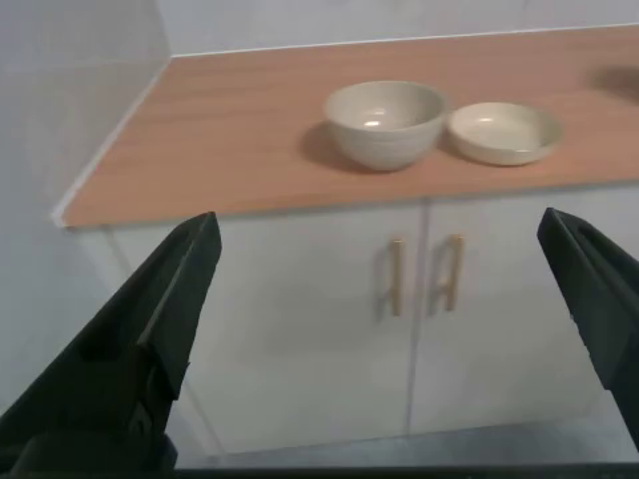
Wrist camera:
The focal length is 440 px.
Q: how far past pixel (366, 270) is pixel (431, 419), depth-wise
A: 0.315 metres
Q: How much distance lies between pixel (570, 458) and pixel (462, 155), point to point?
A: 0.858 metres
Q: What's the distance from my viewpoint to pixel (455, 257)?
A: 0.584 metres
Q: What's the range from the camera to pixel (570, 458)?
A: 0.963 metres
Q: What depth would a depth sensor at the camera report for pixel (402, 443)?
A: 1.027 metres
